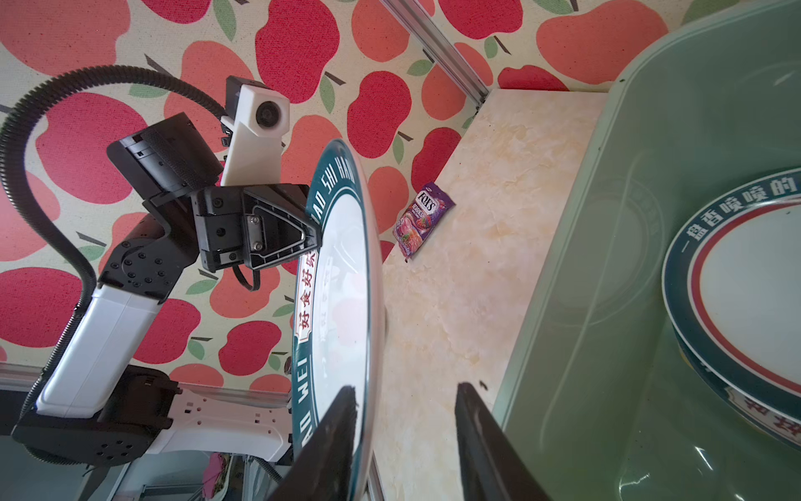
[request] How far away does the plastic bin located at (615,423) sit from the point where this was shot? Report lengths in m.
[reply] about 0.255 m
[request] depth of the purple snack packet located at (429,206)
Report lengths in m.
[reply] about 0.638 m
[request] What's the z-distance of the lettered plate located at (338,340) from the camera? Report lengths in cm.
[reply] about 17.6 cm
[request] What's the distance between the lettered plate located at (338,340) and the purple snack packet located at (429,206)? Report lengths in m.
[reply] about 0.490 m
